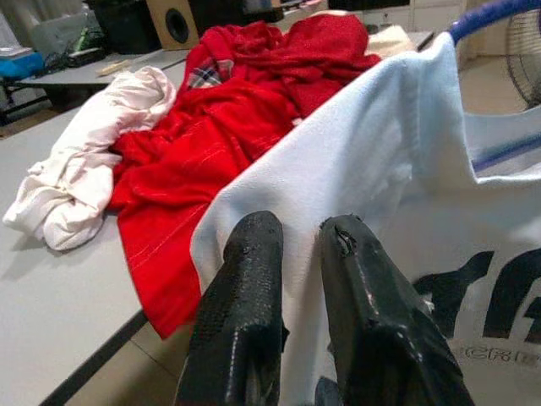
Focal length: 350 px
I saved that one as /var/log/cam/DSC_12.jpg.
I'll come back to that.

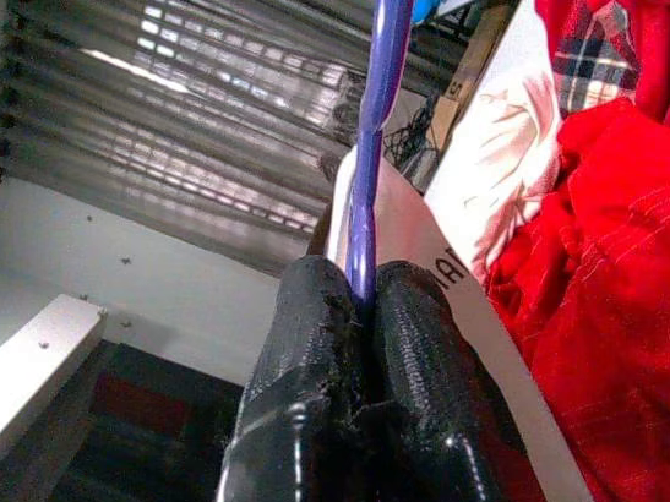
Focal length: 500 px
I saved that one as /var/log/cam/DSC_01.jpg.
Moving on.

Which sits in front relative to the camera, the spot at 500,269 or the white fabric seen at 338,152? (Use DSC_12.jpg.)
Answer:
white fabric seen at 338,152
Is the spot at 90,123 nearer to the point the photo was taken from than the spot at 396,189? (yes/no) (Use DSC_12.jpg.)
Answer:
No
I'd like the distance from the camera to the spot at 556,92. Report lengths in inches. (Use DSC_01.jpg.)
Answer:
16.1
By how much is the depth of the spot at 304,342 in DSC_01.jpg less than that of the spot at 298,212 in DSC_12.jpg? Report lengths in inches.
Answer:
1.4
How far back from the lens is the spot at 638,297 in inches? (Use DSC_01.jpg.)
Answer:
9.1
